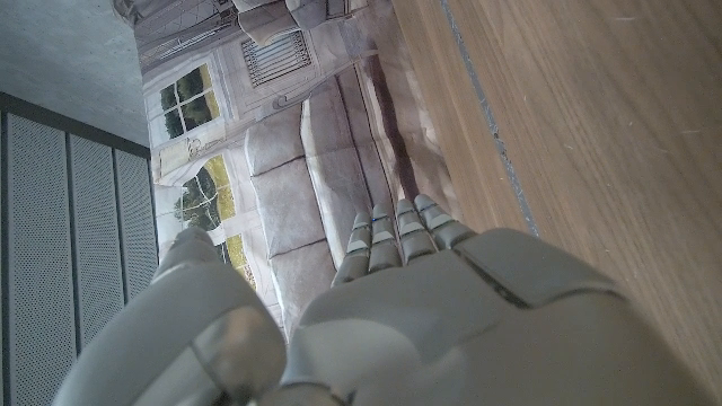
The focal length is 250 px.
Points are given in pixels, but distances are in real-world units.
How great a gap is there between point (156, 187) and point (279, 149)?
451 millimetres

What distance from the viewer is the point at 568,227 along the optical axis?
23.9 cm

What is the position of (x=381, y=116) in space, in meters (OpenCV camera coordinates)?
(0.064, -0.207, 0.617)

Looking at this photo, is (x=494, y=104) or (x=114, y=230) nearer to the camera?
(x=494, y=104)

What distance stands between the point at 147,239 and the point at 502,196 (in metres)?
1.77

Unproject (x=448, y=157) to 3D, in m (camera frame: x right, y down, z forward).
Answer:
(0.204, -0.104, 0.555)

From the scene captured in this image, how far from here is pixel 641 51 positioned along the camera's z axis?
141 mm

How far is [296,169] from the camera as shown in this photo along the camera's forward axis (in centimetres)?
59.7

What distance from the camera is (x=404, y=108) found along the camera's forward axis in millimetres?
628

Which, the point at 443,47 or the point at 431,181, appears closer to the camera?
the point at 443,47

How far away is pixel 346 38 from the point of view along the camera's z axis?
28.08 inches

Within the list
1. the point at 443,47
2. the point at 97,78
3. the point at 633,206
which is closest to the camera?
the point at 633,206

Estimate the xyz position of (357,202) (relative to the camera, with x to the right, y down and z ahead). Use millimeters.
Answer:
(4, -14, 581)

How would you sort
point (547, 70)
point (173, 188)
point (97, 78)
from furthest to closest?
1. point (97, 78)
2. point (173, 188)
3. point (547, 70)

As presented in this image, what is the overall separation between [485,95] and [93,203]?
171.4 centimetres

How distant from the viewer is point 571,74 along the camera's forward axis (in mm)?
190

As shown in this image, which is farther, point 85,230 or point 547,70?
point 85,230

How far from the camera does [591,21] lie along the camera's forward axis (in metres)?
0.16

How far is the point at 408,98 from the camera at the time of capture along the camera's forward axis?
2.087 feet

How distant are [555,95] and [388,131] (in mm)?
422

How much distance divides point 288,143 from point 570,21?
1.730ft

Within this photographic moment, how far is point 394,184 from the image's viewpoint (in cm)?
58.8

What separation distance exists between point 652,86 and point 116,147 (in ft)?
6.45
